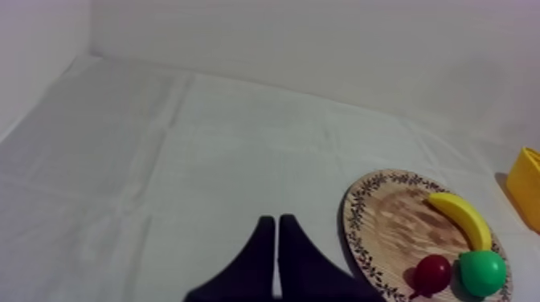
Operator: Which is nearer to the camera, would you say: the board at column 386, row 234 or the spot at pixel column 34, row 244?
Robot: The spot at pixel column 34, row 244.
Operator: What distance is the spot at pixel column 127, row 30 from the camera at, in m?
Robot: 0.59m.
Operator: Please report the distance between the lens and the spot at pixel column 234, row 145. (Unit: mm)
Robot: 478mm.
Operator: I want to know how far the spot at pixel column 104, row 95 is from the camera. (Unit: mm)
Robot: 497mm.
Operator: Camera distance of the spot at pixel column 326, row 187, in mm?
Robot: 452mm.
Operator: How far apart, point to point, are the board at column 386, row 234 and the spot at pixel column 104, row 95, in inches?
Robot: 20in.
